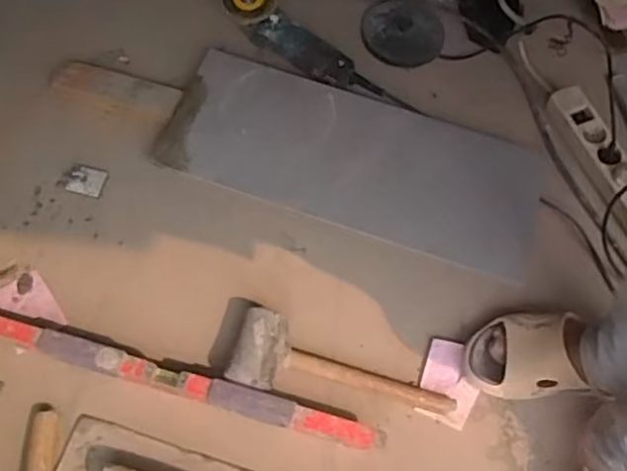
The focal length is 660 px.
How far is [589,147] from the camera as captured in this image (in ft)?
3.569

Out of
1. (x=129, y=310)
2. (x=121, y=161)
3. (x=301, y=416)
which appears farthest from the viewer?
(x=121, y=161)

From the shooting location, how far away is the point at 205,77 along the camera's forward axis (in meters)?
1.077

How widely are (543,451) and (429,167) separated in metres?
0.452

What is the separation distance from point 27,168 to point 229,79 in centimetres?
34.9

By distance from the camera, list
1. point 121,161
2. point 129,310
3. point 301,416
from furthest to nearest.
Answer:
point 121,161 → point 129,310 → point 301,416

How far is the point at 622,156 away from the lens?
1.070 m

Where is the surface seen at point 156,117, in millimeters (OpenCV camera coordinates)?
(-257, -193, 1073)

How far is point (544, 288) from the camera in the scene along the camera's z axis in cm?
97.8

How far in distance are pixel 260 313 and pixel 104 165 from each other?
1.223 feet

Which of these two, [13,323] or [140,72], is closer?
[13,323]

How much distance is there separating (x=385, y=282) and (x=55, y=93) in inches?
23.73

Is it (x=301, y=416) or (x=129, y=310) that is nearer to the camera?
(x=301, y=416)

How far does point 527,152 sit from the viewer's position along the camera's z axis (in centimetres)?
109.4

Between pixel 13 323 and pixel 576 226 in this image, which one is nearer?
pixel 13 323

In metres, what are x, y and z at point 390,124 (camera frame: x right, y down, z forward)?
(0.127, -0.184, 1.086)

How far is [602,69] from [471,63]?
0.716ft

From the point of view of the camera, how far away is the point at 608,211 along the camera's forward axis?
1009 millimetres

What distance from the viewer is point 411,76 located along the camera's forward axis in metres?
1.156

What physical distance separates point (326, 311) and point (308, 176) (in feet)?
0.687

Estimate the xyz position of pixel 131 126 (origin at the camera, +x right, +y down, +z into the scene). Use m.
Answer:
(-0.297, -0.178, 1.067)

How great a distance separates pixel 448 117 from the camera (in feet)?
3.652

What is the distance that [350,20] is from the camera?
125.8cm
